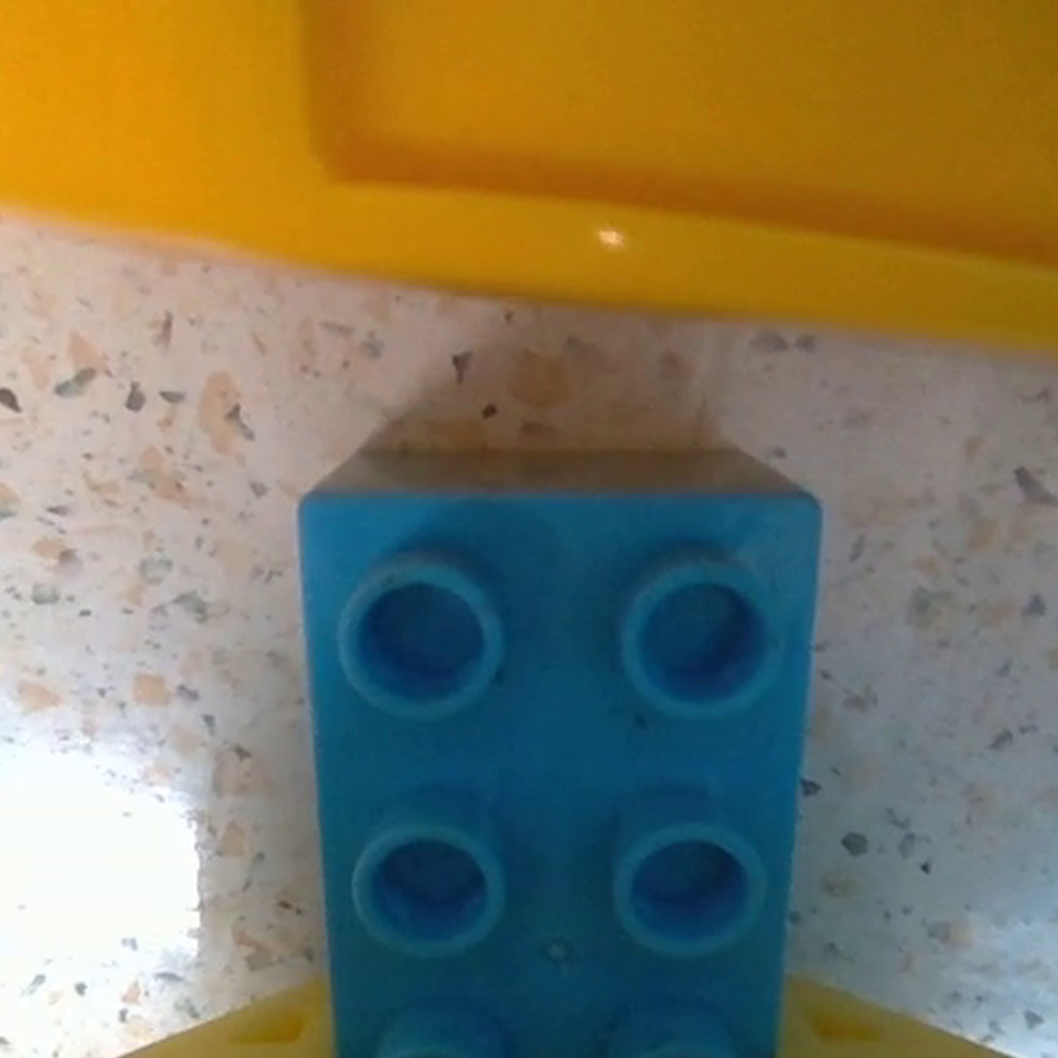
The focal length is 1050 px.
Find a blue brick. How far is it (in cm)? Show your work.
Pixel: (558, 648)
Edge pixels: (323, 864), (790, 864)
Size in the image = 790 − 323 = 467 px
Physical size ≈ 3.1 cm
Depth = focal length × physical size ÷ size in the image = 1050 × 3.1 ÷ 467 = 7.0 cm
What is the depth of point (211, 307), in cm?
7.7
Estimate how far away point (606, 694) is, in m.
0.065
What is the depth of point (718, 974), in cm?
7.2
